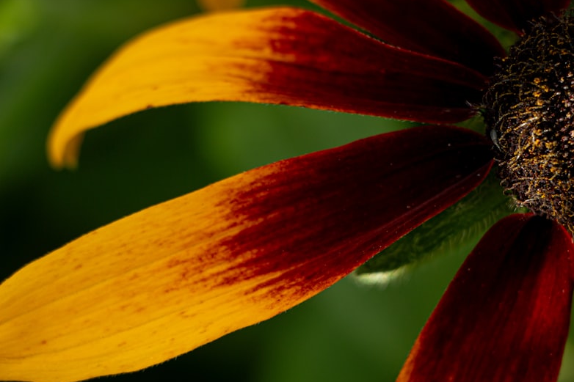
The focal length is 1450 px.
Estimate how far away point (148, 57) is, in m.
0.103
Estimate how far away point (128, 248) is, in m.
0.103
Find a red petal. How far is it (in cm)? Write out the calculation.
Pixel: (266, 72)
Edge pixels: (86, 84), (480, 75)
Size in pixels = √((480 − 86)² + (84 − 75)²) = 394 px
Actual size ≈ 2.9 cm
Distance from the camera = focal length × actual size ÷ size in pixels = 1450 × 2.9 ÷ 394 = 10.7 cm
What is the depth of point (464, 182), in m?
0.115
